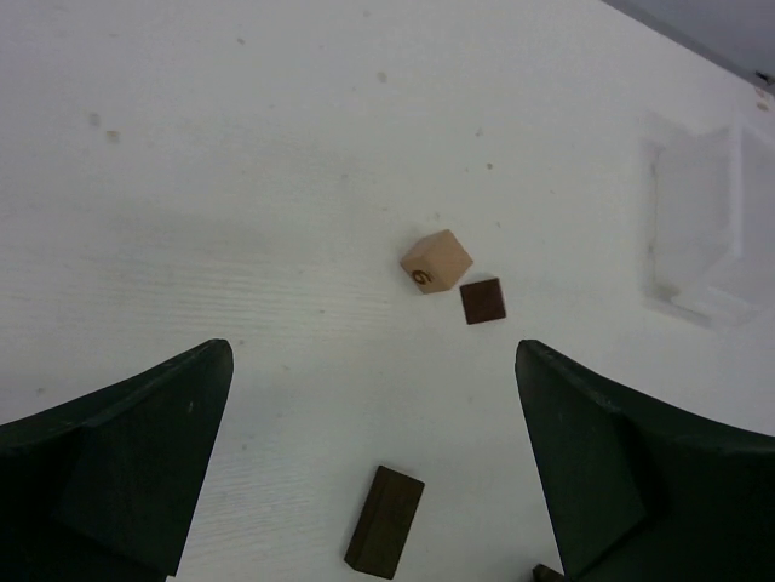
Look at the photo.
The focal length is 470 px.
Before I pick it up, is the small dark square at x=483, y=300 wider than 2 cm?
Yes

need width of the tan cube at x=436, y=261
4.0 cm

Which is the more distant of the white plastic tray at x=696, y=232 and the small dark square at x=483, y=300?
The white plastic tray

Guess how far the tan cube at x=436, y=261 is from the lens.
30.9 cm

